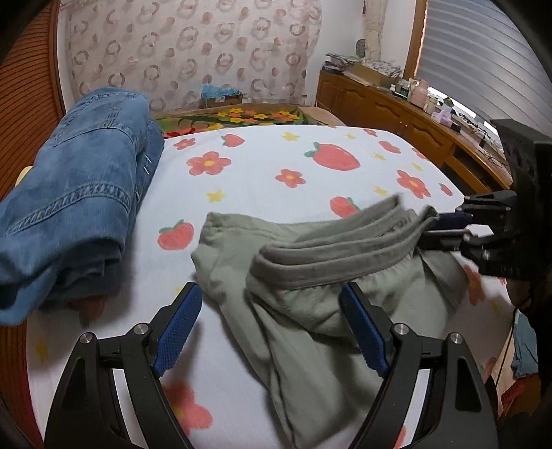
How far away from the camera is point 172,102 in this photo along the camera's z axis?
1.415 meters

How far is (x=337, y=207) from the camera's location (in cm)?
20.5

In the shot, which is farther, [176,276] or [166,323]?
[176,276]

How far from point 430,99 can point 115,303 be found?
70.64 inches

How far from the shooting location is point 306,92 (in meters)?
1.729

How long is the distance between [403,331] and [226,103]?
177.2 cm

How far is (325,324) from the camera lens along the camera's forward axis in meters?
0.103

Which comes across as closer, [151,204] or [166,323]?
[166,323]

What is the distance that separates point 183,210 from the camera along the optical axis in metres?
0.185

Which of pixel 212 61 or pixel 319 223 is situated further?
pixel 212 61

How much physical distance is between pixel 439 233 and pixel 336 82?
1949mm

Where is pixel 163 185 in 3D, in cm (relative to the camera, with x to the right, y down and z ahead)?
(-11.7, -5.1, 20.7)

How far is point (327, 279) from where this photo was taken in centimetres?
11.1

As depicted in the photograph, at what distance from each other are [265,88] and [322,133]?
170.0cm

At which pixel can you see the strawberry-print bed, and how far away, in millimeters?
(262, 172), 233 millimeters

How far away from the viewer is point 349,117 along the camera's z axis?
1.499 m

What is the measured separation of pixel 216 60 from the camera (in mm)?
1277

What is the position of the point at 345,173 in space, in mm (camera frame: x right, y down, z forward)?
(95, -74, 250)
